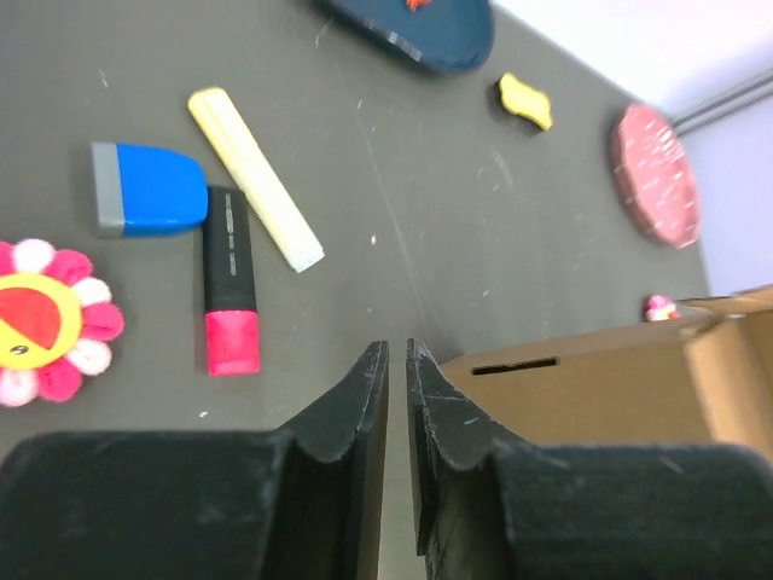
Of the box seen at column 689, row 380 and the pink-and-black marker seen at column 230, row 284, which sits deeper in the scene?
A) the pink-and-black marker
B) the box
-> A
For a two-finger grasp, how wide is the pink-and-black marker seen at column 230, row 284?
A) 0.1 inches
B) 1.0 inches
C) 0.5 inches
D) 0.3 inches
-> B
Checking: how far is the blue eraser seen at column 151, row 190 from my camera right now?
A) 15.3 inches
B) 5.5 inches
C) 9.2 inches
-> C
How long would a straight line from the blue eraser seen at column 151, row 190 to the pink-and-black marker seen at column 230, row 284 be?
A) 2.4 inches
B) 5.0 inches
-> A
